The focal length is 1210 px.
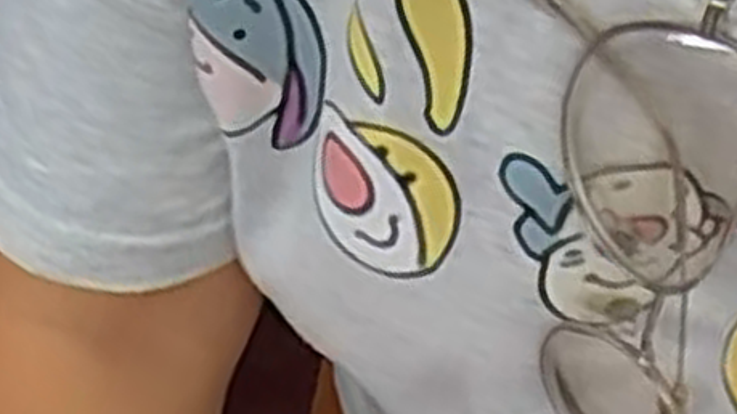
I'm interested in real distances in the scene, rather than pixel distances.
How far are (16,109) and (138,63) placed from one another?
4.5 cm

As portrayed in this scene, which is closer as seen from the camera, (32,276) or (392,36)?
(392,36)

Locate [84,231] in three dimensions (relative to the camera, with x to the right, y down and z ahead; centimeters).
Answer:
(-7.8, 0.7, 32.9)

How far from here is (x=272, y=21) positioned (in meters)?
0.278

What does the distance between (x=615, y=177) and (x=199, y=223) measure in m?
0.130

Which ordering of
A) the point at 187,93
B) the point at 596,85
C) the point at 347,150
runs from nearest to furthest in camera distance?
the point at 596,85
the point at 347,150
the point at 187,93

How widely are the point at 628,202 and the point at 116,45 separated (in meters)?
0.131

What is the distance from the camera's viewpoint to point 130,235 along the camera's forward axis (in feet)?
1.080

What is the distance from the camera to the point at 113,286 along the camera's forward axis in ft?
1.115

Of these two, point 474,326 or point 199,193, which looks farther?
point 199,193

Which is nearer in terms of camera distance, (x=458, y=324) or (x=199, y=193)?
(x=458, y=324)

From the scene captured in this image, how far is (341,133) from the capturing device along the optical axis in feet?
0.889

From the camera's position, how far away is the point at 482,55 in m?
0.250

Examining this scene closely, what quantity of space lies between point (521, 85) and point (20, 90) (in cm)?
14.4

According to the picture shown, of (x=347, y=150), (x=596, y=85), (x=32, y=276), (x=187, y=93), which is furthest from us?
(x=32, y=276)

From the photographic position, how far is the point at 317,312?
1.053ft

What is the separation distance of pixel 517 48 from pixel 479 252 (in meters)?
0.050

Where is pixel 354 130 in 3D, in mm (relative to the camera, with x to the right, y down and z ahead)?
(-3, -17, 266)

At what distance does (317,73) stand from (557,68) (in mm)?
66

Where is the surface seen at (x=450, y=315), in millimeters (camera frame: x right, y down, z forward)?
(19, 25, 284)

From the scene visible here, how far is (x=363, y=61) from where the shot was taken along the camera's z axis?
254 mm

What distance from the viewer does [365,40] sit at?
0.828 ft

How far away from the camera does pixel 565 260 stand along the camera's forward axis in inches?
10.55
